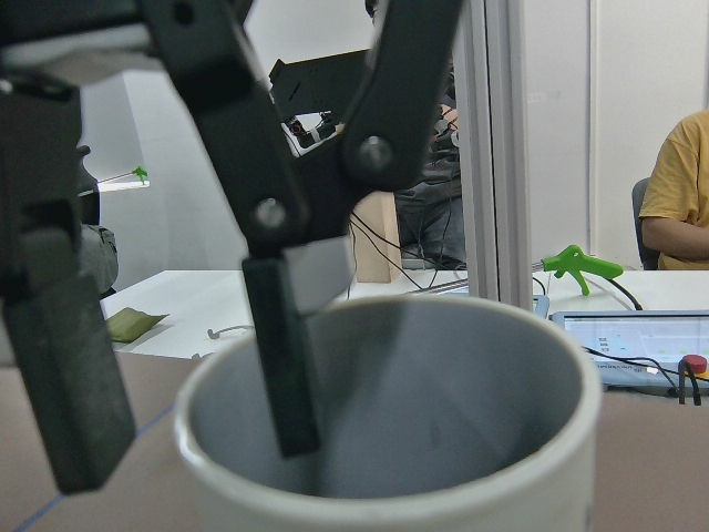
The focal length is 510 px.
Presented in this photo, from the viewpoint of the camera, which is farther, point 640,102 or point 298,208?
point 640,102

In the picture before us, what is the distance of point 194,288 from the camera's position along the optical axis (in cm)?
143.8

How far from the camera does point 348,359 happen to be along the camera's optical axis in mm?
146

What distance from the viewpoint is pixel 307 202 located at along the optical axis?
106 mm

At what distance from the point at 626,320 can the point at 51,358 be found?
36.18 inches

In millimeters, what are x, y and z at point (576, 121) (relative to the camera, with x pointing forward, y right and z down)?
(2167, 934, -605)

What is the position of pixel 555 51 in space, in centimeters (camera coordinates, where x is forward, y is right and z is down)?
(210.9, 82.3, -87.7)

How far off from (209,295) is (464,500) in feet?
4.436

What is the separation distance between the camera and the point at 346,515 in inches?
3.29

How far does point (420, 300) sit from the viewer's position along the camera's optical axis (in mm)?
143

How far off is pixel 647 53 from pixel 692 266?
109.7cm

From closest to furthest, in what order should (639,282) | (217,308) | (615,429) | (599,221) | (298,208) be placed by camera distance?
(298,208) → (615,429) → (639,282) → (217,308) → (599,221)

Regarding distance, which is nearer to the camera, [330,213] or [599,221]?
[330,213]

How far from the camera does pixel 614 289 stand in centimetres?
104.9

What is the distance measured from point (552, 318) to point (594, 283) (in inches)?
10.05

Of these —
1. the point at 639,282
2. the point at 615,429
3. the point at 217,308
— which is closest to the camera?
the point at 615,429

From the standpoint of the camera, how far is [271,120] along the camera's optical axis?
0.098 m

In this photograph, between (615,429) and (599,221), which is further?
(599,221)

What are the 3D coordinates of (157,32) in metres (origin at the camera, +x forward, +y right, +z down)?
(0.088, -0.034, -0.040)

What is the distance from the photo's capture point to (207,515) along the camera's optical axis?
0.095 m

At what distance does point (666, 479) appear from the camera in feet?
1.397

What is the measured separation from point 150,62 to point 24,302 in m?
0.053
